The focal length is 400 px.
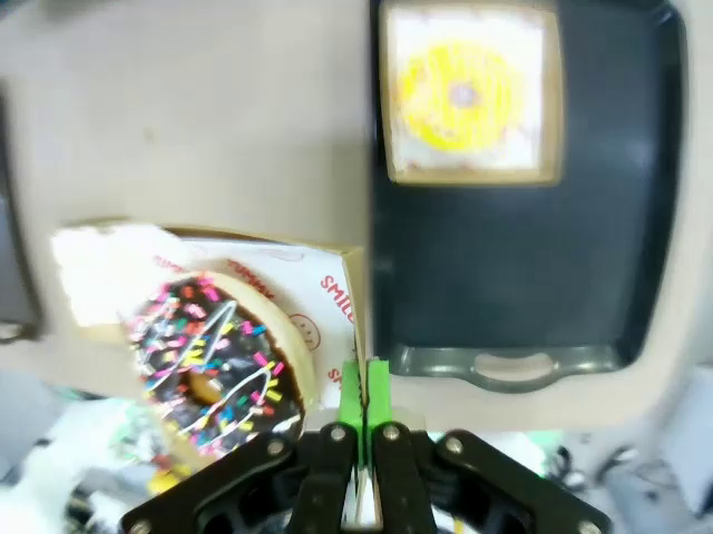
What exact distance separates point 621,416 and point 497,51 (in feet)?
1.471

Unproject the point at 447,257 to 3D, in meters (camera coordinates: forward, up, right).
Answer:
(0.359, 0.018, 0.081)

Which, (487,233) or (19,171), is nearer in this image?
(487,233)

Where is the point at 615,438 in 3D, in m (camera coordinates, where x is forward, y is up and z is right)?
(1.477, -0.742, 1.181)

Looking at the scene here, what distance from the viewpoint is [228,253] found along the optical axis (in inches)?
5.67

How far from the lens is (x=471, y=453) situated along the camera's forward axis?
0.302 feet

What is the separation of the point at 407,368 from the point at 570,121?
27.9cm

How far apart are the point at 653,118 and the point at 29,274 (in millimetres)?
774

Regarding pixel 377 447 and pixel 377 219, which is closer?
pixel 377 447

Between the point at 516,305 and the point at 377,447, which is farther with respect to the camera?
the point at 516,305

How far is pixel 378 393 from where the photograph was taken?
0.122m

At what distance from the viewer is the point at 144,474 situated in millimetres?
740

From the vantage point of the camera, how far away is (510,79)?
0.866 feet

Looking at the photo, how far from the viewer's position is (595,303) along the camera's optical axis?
358mm

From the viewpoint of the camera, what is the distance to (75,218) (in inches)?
15.66

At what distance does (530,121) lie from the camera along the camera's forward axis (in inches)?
11.06

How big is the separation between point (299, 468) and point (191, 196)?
13.38 inches
